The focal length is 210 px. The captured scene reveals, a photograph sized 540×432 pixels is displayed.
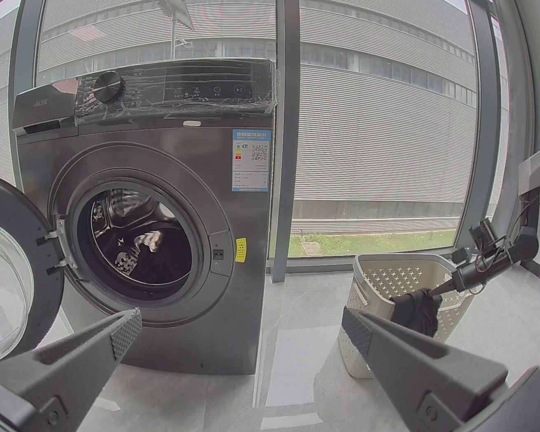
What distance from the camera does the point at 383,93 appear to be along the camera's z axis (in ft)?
3.209

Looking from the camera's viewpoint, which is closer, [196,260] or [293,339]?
[196,260]

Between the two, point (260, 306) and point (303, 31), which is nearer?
point (260, 306)

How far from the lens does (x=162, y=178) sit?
36.2 centimetres

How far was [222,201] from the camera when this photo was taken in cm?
38.9

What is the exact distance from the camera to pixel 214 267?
1.446ft

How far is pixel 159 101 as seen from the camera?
30.1 centimetres

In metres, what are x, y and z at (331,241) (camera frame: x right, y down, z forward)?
(0.358, 0.149, 1.241)

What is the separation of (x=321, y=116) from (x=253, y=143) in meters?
0.762

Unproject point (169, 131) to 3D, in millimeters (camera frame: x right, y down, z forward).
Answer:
(-171, -147, 328)

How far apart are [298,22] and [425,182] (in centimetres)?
115.2

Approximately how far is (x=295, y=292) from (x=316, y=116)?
86.2 cm

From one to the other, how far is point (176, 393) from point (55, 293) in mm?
455

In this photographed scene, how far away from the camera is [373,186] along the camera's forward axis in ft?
3.772

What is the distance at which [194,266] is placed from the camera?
0.432 metres

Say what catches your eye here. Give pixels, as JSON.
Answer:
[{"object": "drum", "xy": [139, 243]}]

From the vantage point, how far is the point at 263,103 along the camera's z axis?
0.331m

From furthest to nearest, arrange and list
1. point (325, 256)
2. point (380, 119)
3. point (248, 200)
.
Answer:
point (325, 256) → point (380, 119) → point (248, 200)
